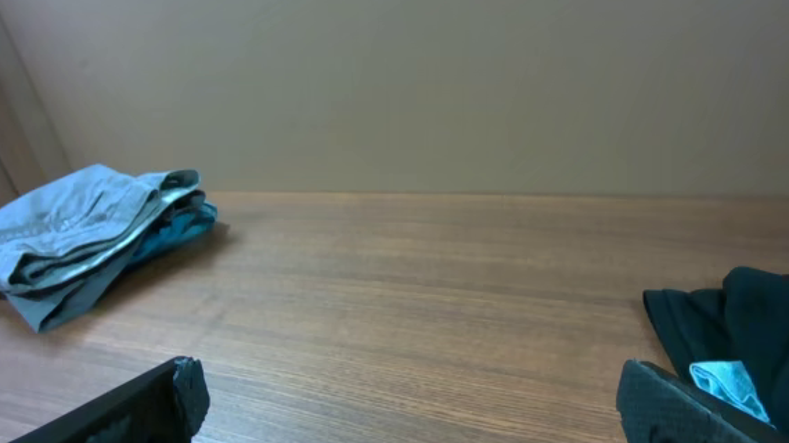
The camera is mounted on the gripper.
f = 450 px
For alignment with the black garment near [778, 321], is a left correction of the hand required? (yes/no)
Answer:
no
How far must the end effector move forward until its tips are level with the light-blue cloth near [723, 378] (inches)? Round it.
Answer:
The light-blue cloth near [723, 378] is 6 in ahead.
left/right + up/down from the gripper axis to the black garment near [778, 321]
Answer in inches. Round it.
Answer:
You'd move 10 in to the right and 5 in down.
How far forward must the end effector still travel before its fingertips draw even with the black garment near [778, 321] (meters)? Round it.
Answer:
That'd be 0.19 m.
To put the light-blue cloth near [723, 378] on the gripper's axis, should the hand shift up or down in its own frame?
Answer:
Move the gripper down.
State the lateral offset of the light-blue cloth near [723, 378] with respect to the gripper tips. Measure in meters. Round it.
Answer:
Approximately 0.19 m to the right.
